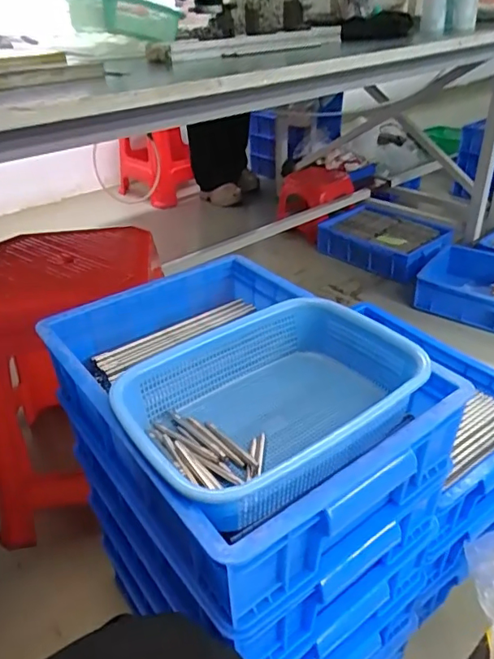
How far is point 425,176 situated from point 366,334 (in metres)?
2.11

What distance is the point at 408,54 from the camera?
1.02m

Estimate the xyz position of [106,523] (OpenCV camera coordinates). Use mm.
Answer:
(-198, 272, 728)

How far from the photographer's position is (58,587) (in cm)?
90.9

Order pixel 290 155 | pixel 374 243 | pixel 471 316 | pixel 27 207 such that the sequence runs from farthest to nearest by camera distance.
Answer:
pixel 290 155 → pixel 27 207 → pixel 374 243 → pixel 471 316

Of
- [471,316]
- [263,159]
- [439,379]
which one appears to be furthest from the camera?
[263,159]

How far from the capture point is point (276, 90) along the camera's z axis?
2.892 feet

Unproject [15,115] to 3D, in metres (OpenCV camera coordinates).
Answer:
(-0.250, -0.230, 0.560)

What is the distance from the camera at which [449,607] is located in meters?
0.84

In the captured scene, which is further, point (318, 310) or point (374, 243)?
point (374, 243)

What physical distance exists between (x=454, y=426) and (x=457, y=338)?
3.561 ft

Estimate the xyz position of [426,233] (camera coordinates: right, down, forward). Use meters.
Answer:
(0.644, -0.343, 1.865)

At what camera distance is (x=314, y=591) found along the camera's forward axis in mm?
474

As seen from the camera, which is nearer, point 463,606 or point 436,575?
point 436,575

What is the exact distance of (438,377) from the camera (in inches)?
20.18

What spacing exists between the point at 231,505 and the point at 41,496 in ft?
1.95

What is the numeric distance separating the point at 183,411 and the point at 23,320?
1.070 feet

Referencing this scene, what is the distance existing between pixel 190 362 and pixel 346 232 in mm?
1502

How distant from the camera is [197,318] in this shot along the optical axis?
726 millimetres

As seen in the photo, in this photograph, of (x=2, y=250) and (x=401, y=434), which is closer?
(x=401, y=434)

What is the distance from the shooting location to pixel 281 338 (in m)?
0.62

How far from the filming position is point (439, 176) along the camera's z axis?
8.012ft

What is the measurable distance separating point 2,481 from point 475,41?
1.36 metres
